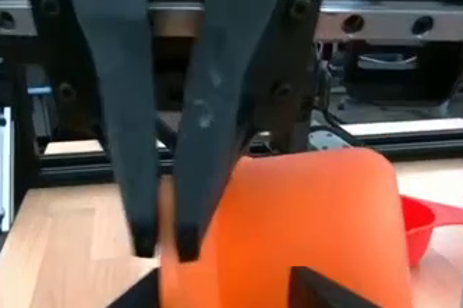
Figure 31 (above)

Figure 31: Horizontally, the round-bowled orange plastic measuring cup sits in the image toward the right.
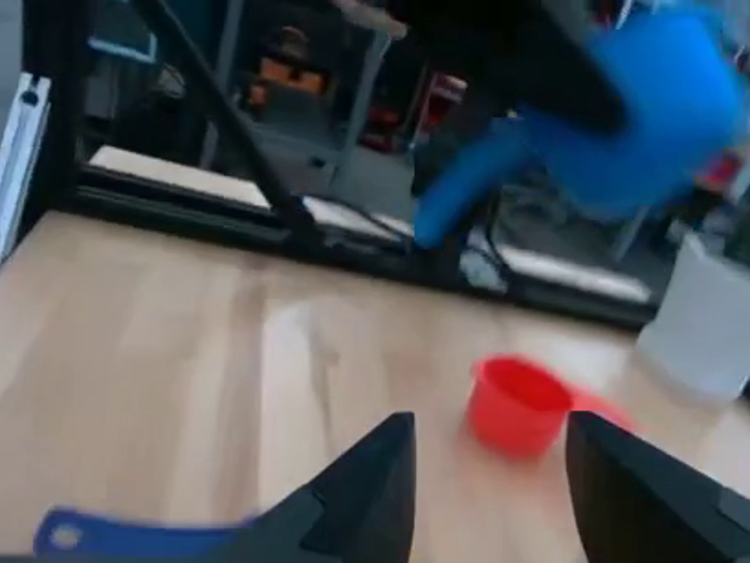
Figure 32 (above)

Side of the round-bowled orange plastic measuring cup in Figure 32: right.
